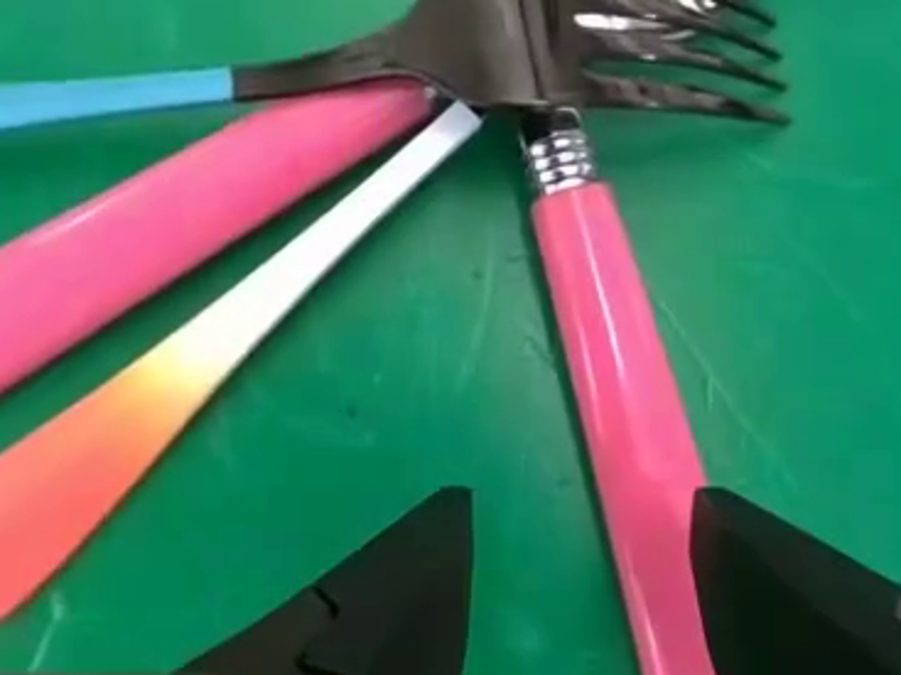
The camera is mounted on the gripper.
From the hand's current position, the orange-tipped handle at (57,519) is to the left.
The forward offset of the pink-handled fork at (627,433) from the gripper's fingertips along the tool axis is 2cm.
The fingertips would draw level with the orange-tipped handle at (57,519) after a forward move of 1cm.
